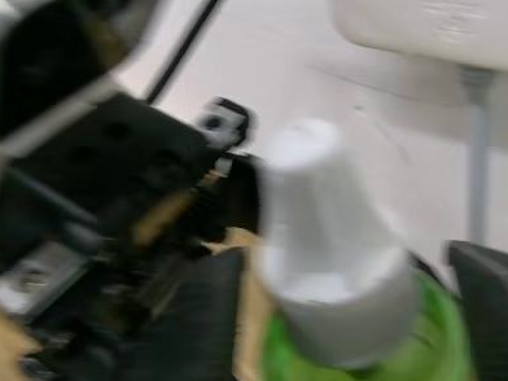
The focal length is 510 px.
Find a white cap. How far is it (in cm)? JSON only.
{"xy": [337, 274], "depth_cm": 9.3}
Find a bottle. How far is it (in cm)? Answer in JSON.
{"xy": [366, 364], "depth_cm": 10.1}
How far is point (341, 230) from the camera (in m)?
0.090
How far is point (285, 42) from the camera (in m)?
0.308
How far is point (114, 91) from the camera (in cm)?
12.0
